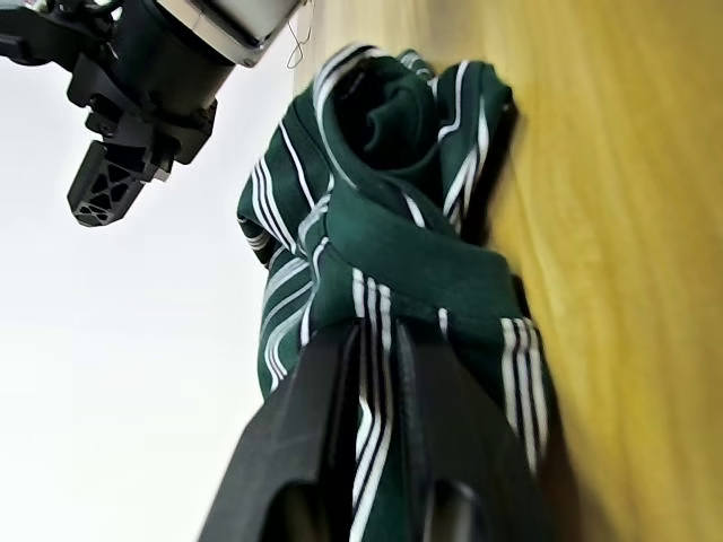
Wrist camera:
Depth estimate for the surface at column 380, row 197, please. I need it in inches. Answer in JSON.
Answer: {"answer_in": 4.0}
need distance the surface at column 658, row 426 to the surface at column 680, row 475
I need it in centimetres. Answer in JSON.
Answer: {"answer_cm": 1.0}
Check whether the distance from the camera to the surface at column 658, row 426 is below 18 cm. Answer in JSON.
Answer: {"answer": true}
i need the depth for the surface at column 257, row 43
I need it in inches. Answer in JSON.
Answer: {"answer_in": 6.7}
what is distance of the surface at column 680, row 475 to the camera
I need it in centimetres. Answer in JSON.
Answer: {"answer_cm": 6.7}
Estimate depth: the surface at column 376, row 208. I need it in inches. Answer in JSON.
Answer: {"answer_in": 3.9}
